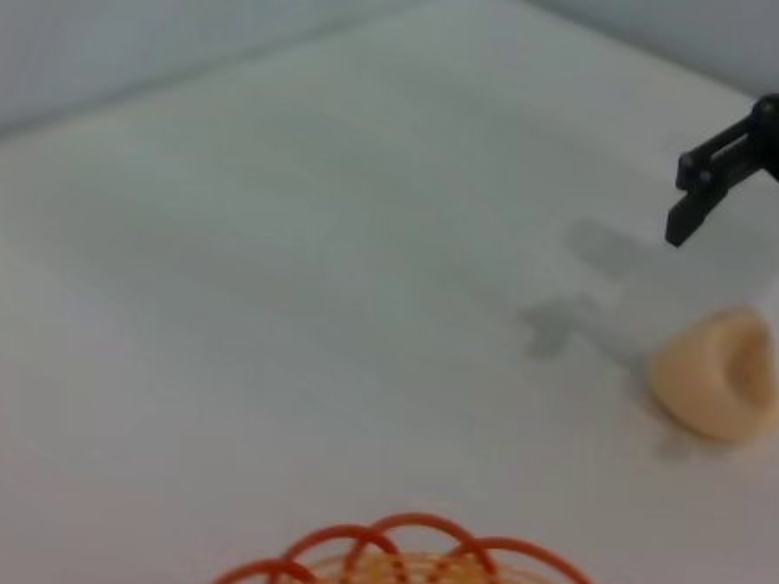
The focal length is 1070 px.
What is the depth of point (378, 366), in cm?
46.0
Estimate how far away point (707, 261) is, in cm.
62.8
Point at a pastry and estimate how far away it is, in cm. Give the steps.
Pixel: (716, 375)
Opposite edges: (698, 320), (729, 445)
Size in the image = √((729 − 698)² + (445 − 320)²) = 129 px
True size ≈ 5.5 cm
Distance from the camera = focal length × true size / size in the image = 1070 × 5.5 / 129 = 45.6 cm
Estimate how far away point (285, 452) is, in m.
0.40
